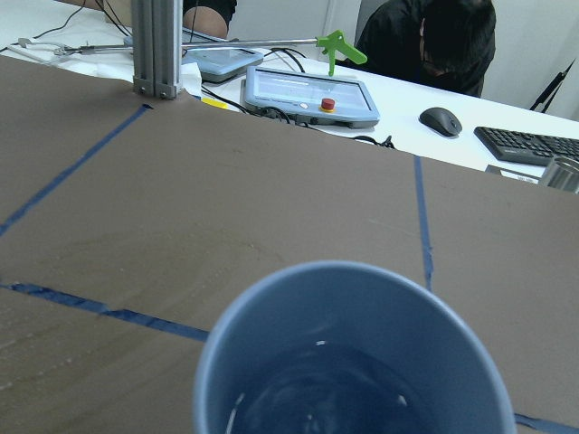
How long do you think the mouse @ (437, 117) is?
0.094 meters
